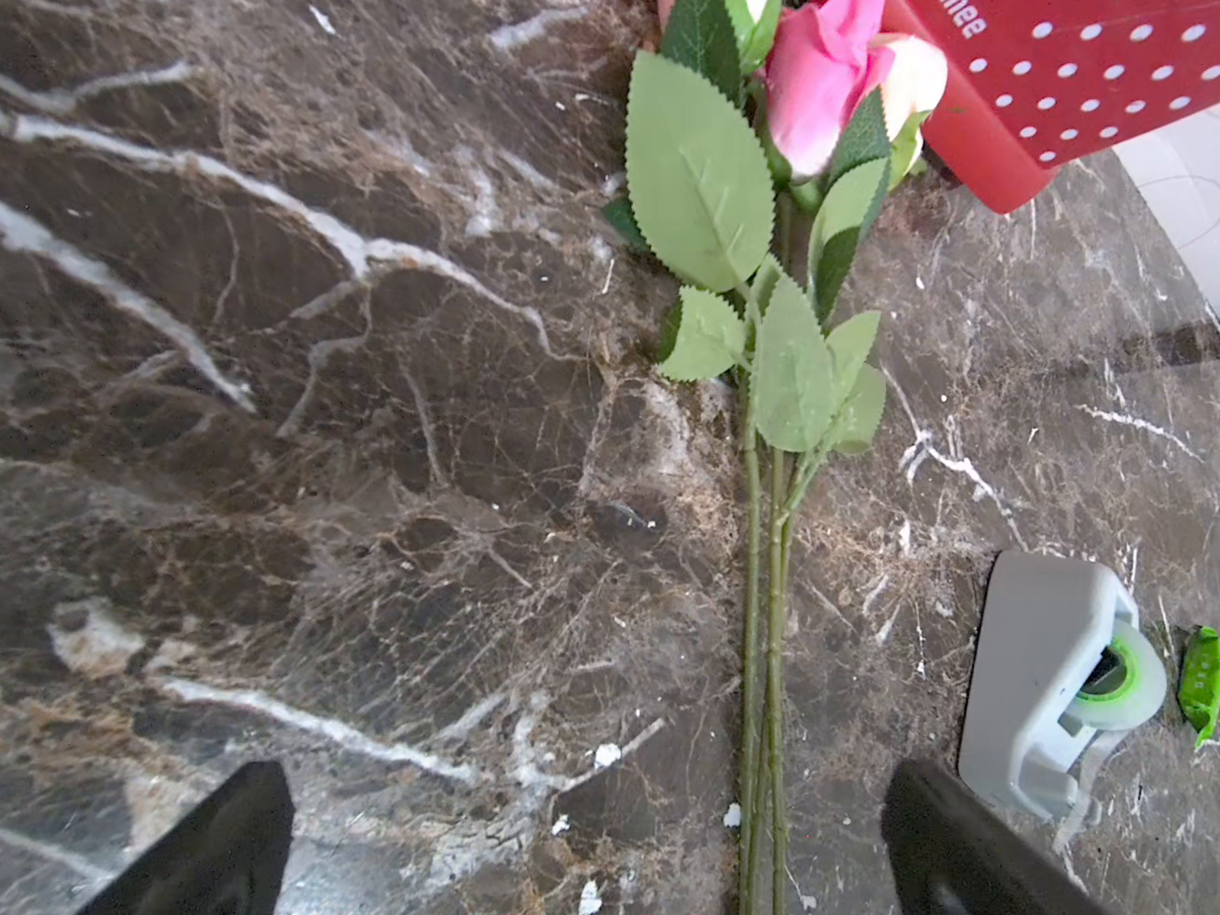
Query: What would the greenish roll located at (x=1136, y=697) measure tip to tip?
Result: Estimated 4.5 cm.
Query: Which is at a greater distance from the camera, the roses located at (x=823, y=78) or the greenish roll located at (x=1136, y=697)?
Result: The farther one is the greenish roll.
